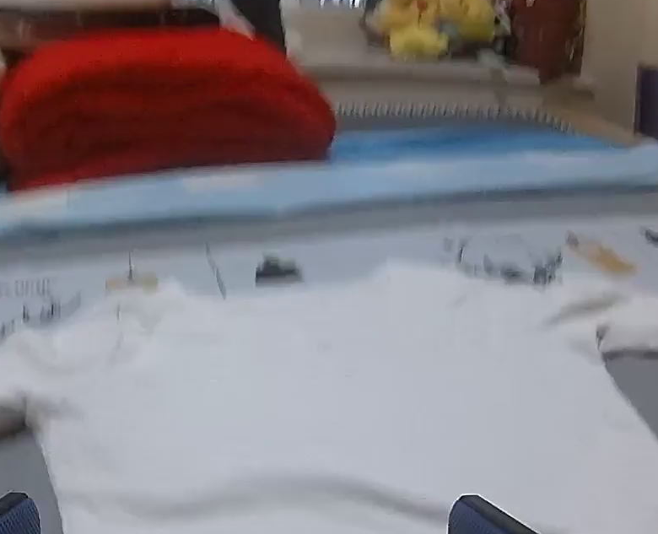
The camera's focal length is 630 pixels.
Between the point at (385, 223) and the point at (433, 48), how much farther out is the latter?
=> 0.745 m
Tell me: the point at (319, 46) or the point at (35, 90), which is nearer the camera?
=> The point at (35, 90)
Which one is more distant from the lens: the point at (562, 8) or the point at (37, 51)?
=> The point at (562, 8)
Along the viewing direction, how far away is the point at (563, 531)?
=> 0.351 m
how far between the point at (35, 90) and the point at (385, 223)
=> 0.578 m
